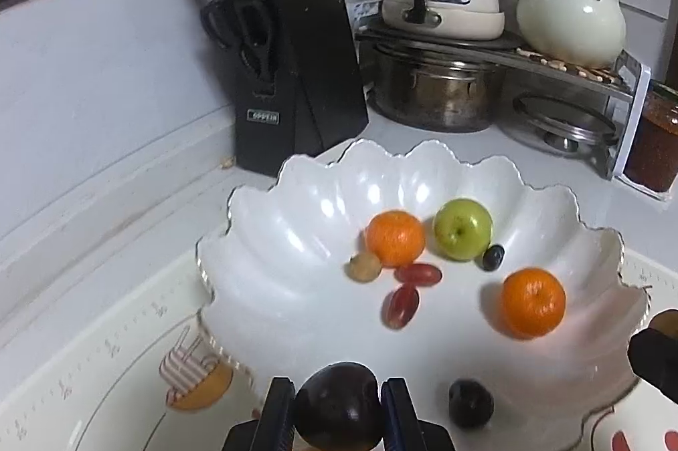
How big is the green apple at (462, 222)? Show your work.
Real size ≈ 4.8 cm
Edge pixels: (462, 198), (462, 260)
Size in pixels = 260 - 198 = 62 px
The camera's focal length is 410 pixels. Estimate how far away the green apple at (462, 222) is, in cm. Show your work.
Depth = focal length × real size / size in pixels = 410 × 4.8 / 62 = 31.7 cm
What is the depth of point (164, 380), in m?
0.254
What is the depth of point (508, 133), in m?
0.542
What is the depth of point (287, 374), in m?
0.237
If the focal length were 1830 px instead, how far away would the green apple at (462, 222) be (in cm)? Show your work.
Depth = focal length × real size / size in pixels = 1830 × 4.8 / 62 = 141.7 cm
